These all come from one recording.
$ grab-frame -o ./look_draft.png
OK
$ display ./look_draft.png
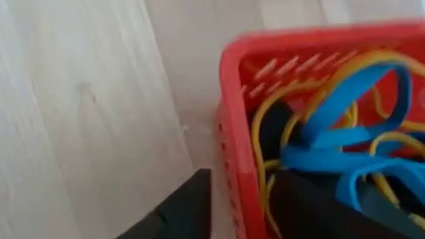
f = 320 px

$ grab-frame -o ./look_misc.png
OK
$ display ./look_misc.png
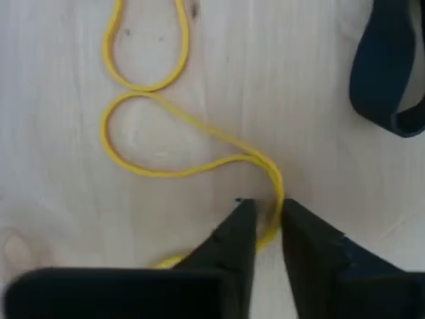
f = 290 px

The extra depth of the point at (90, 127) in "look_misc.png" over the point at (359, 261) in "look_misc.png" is 4.6 cm.
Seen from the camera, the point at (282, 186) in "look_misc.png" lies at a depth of 9.7 cm.
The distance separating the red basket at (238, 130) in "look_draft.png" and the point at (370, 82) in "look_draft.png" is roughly 4.7 cm.
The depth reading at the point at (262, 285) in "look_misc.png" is 10.5 cm.
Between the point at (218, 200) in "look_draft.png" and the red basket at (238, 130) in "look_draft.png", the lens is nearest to the red basket at (238, 130) in "look_draft.png".
